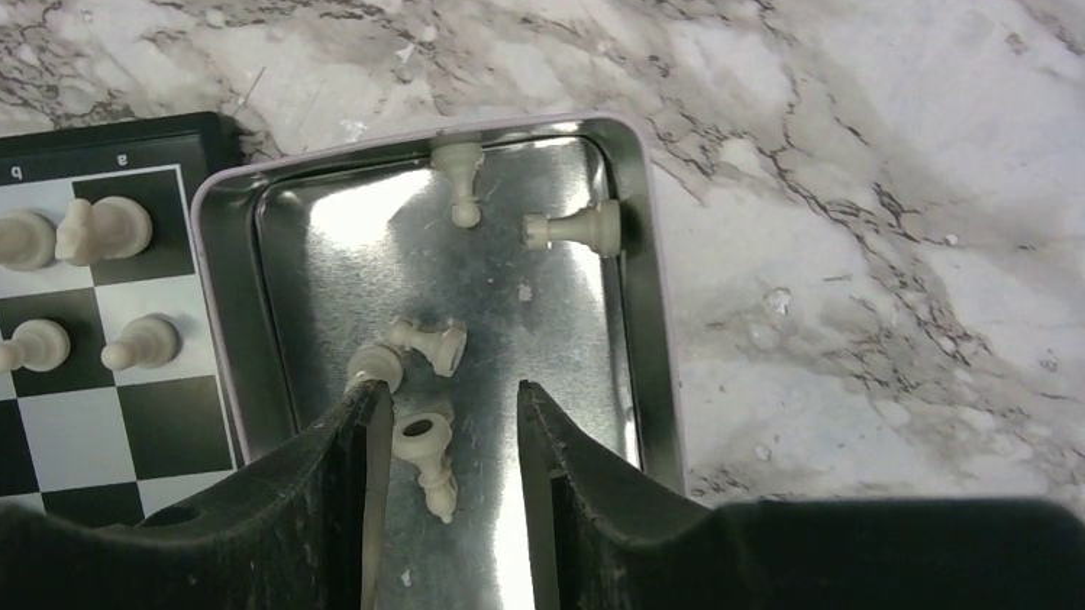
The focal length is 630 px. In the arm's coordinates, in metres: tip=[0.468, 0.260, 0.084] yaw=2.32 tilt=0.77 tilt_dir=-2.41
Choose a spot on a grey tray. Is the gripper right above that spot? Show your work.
Grey tray: at (336, 252)
Where the gripper would land: (455, 359)
Error right in the image ~ -0.038 m
Error up in the image ~ 0.033 m
Image right, in the arm's axes = (cos(yaw), sin(yaw)) = (cos(2.32), sin(2.32)) = (-0.681, 0.732)
Image up, in the arm's axes = (-sin(yaw), cos(yaw)) = (-0.732, -0.681)
Move = error right * image right + error up * image up = -0.038 * (-0.681, 0.732) + 0.033 * (-0.732, -0.681) = (0.002, -0.050) m
Target = tip + move = (0.468, 0.260) + (0.002, -0.050) = (0.470, 0.210) m
Length of the move = sqrt(0.002**2 + (-0.050)**2) = 0.050 m
Lined up (within 0.02 m)? 0.050 >= 0.02, so no
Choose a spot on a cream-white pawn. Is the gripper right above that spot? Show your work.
Cream-white pawn: at (144, 347)
Where the gripper would land: (455, 359)
Error right in the image ~ -0.091 m
Error up in the image ~ 0.006 m
Image right, in the arm's axes = (cos(yaw), sin(yaw)) = (cos(2.32), sin(2.32)) = (-0.681, 0.732)
Image up, in the arm's axes = (-sin(yaw), cos(yaw)) = (-0.732, -0.681)
Move = error right * image right + error up * image up = -0.091 * (-0.681, 0.732) + 0.006 * (-0.732, -0.681) = (0.058, -0.071) m
Target = tip + move = (0.468, 0.260) + (0.058, -0.071) = (0.526, 0.189) m
Length of the move = sqrt(0.058**2 + (-0.071)**2) = 0.092 m
Lined up (within 0.02 m)? 0.092 >= 0.02, so no
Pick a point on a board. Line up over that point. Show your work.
Board: at (84, 441)
Where the gripper would land: (455, 359)
Error right in the image ~ -0.119 m
Error up in the image ~ -0.026 m
Image right, in the arm's axes = (cos(yaw), sin(yaw)) = (cos(2.32), sin(2.32)) = (-0.681, 0.732)
Image up, in the arm's axes = (-sin(yaw), cos(yaw)) = (-0.732, -0.681)
Move = error right * image right + error up * image up = -0.119 * (-0.681, 0.732) + (-0.026) * (-0.732, -0.681) = (0.100, -0.069) m
Target = tip + move = (0.468, 0.260) + (0.100, -0.069) = (0.568, 0.191) m
Length of the move = sqrt(0.100**2 + (-0.069)**2) = 0.121 m
Lined up already (within 0.02 m)? 0.121 >= 0.02, so no
